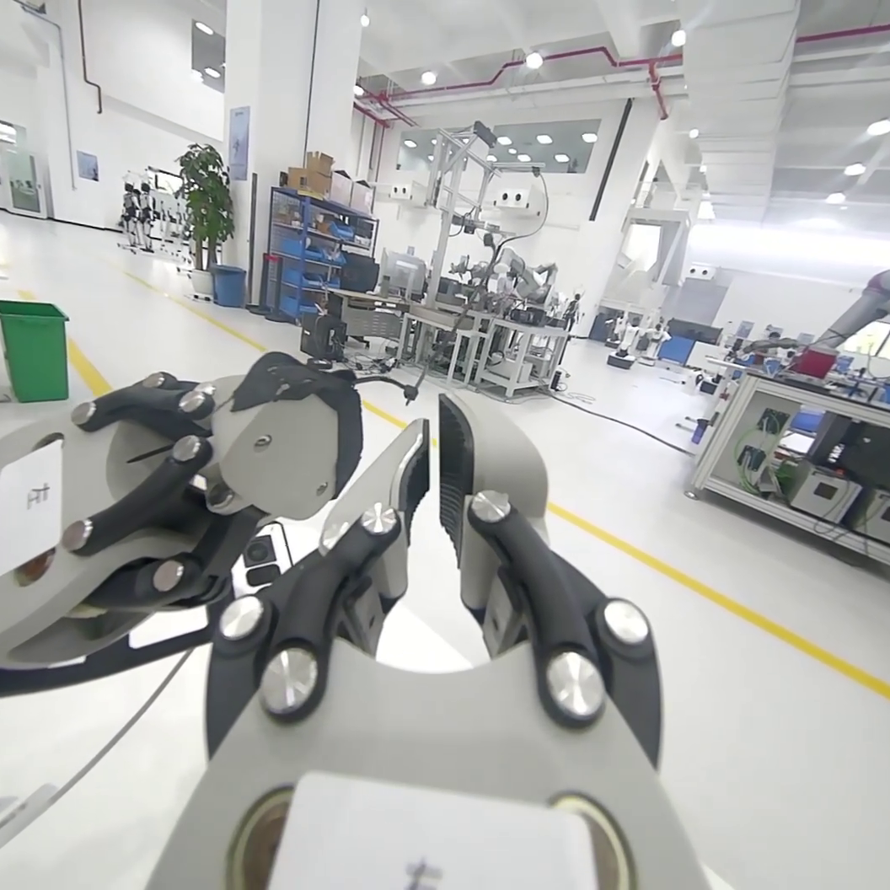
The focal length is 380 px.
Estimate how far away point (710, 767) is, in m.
1.048
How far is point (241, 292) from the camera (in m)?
4.767
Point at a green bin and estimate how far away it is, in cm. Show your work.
Location: (30, 349)
Edge pixels: (28, 303), (29, 402)
Span in pixels = sqrt((29 - 28)^2 + (402 - 303)^2) = 99 px
Real span: about 52.3 cm
Distance from the camera = focal length * real span / span in pixels = 380 * 52.3 / 99 = 200.7 cm
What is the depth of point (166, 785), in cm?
29.2
